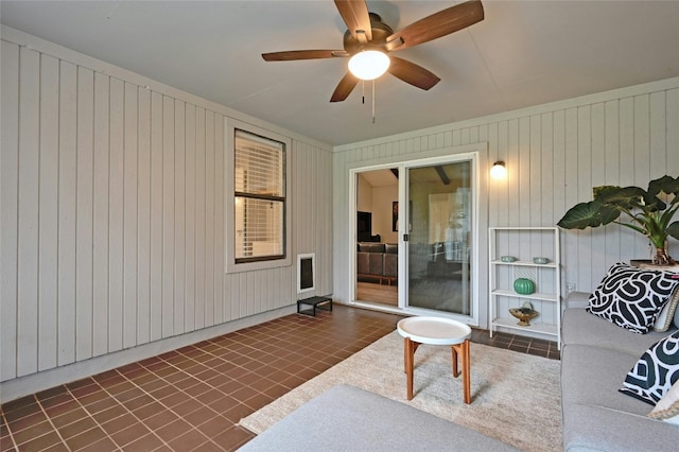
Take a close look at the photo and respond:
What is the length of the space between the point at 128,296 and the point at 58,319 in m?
0.48

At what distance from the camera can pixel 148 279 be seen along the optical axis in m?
2.91

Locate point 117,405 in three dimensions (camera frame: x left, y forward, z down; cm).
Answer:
(151, 213, 122)

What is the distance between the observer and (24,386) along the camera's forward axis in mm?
2248

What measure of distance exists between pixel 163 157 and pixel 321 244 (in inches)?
101

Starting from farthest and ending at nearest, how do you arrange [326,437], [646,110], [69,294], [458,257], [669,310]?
[458,257]
[646,110]
[69,294]
[669,310]
[326,437]

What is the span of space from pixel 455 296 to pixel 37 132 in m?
4.44

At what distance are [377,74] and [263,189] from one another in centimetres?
241

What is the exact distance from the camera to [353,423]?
1189mm

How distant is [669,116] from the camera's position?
2879mm

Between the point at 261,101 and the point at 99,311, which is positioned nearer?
the point at 99,311

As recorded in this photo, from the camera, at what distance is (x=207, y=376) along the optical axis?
256 cm

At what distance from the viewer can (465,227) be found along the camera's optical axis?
4.00 m

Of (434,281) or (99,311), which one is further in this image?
(434,281)

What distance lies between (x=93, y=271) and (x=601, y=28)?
4.20 metres

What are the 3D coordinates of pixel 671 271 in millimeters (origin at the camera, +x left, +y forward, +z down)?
(-2505, 2365, 341)

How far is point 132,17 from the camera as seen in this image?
2072mm

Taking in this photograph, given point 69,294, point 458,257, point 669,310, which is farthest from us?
point 458,257

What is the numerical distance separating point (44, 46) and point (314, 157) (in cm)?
311

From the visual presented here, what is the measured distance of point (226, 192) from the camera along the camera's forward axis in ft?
11.8

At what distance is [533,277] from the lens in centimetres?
352

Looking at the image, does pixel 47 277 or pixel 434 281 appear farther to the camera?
pixel 434 281

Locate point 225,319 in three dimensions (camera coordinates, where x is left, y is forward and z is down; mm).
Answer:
(1297, 3559, 1067)
